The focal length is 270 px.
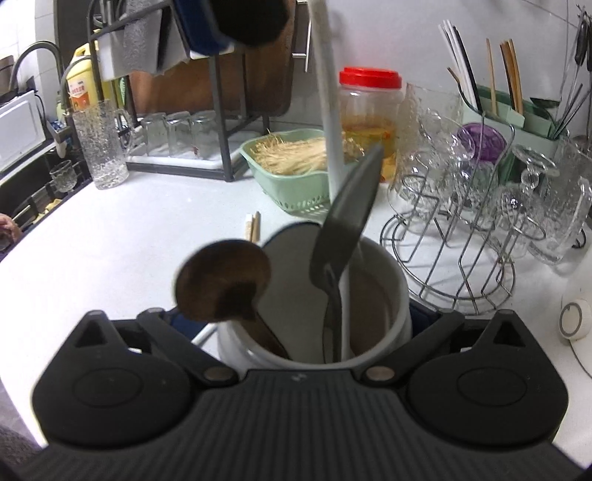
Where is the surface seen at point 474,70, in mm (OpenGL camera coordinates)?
(280, 251, -321)

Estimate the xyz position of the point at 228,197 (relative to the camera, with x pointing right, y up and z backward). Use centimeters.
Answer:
(-10.1, 4.1, -37.4)

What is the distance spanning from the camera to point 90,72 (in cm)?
56.3

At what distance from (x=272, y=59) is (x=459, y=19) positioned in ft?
1.023

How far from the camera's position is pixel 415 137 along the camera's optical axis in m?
0.340

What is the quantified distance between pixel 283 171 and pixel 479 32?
15.26 inches

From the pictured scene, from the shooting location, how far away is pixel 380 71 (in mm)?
317

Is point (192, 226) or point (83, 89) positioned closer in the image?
point (192, 226)

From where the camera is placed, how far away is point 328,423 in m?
0.041

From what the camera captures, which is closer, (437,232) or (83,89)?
(437,232)

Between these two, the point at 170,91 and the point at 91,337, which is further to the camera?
the point at 170,91

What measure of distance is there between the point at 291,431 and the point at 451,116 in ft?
1.222

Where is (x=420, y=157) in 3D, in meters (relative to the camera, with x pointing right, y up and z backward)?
(0.124, 0.072, -0.258)

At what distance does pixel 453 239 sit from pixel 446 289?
0.082 metres

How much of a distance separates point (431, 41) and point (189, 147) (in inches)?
17.87

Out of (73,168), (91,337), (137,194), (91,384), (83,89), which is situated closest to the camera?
(91,384)

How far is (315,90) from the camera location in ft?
1.461

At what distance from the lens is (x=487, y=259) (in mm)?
266

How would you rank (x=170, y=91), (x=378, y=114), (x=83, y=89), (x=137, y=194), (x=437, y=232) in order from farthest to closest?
(x=83, y=89), (x=170, y=91), (x=137, y=194), (x=378, y=114), (x=437, y=232)

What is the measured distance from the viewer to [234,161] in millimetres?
412

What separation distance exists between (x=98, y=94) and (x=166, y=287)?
0.427 meters

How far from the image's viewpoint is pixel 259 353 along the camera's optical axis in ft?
0.226

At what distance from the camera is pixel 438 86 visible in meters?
0.362
